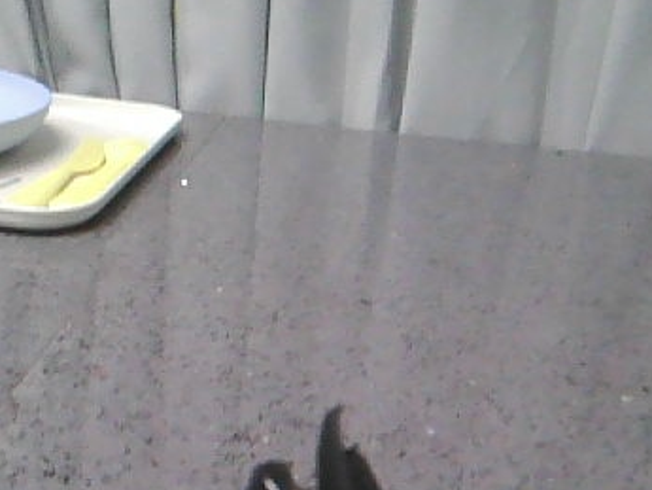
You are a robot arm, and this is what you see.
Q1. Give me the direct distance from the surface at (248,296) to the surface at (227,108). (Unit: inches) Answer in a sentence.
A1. The surface at (248,296) and the surface at (227,108) are 14.7 inches apart.

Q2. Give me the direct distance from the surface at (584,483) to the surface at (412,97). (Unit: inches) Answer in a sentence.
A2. The surface at (584,483) and the surface at (412,97) are 19.1 inches apart.

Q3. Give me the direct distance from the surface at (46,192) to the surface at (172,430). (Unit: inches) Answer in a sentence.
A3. The surface at (46,192) and the surface at (172,430) are 9.5 inches apart.

